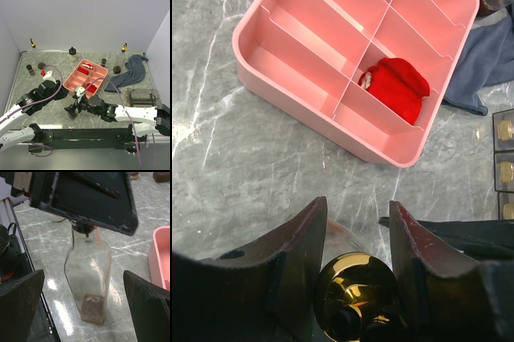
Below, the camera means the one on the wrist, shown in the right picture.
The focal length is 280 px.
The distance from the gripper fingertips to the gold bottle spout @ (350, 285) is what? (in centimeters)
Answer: About 4.7 cm
